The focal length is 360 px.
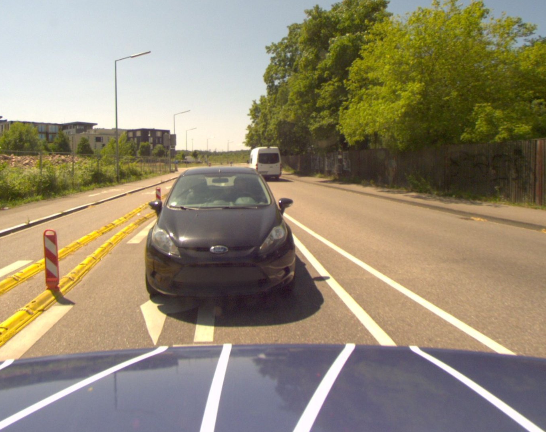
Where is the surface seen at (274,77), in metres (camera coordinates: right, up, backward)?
(0.06, 13.94, -35.28)

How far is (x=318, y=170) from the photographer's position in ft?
105

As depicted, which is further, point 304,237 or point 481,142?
point 481,142

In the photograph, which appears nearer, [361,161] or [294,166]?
[361,161]

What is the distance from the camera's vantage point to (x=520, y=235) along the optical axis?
30.4ft

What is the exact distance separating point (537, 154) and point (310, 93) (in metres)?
14.4

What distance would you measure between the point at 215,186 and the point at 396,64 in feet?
41.4

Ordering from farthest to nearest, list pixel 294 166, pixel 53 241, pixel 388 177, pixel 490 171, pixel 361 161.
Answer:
pixel 294 166 → pixel 361 161 → pixel 388 177 → pixel 490 171 → pixel 53 241

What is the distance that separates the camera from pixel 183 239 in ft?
12.3

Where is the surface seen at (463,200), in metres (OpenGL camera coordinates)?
(6.88, 0.68, -14.43)

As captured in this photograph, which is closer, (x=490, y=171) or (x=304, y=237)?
(x=304, y=237)

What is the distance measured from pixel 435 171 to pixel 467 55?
496 centimetres

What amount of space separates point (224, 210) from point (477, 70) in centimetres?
1366

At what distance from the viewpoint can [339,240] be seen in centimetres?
792

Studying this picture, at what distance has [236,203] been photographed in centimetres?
566

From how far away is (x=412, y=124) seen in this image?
1500cm

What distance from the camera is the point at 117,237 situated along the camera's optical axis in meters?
7.99

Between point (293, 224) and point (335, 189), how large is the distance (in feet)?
38.0

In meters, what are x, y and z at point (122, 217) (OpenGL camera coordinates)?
(-4.62, -0.06, -10.71)

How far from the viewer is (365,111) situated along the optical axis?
18.1m

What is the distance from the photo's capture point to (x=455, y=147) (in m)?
15.2

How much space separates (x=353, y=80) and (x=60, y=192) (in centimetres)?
1568

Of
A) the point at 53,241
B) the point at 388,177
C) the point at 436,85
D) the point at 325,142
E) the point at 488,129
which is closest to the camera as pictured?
the point at 53,241
